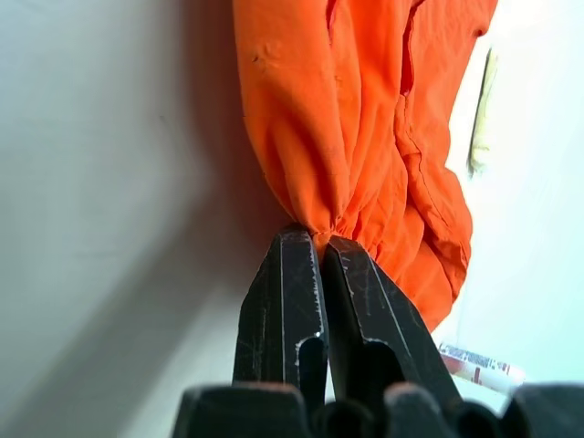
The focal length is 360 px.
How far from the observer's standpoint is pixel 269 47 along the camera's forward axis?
0.07 m

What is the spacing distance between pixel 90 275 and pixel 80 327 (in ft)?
0.04

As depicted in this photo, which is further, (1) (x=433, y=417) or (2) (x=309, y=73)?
(2) (x=309, y=73)

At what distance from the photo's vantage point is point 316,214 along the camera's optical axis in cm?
8.6

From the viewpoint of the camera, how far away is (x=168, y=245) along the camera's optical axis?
4.09 inches

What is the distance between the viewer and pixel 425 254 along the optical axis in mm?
236

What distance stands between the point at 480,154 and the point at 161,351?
1.575ft

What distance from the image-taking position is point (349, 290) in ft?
0.22

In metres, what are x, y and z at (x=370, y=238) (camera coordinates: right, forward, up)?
(0.034, 0.148, -0.008)

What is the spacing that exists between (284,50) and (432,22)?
0.17 m

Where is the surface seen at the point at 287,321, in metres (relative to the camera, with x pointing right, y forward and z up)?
(0.000, 0.062, -0.018)

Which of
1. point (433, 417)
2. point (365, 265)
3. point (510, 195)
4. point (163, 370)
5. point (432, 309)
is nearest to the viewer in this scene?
point (433, 417)

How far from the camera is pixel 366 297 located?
6.7 centimetres

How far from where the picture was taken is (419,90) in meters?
0.20

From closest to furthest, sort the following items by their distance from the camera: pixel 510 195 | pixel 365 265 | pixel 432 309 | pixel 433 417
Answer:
pixel 433 417, pixel 365 265, pixel 432 309, pixel 510 195

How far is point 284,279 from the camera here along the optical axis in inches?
2.73

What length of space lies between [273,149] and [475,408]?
0.202 feet

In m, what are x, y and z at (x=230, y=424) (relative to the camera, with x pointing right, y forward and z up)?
(-0.007, 0.045, -0.026)

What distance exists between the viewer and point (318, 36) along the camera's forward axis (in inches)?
2.94

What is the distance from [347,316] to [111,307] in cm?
6.5

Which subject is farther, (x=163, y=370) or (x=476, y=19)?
(x=476, y=19)

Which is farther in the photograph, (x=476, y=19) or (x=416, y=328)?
(x=476, y=19)
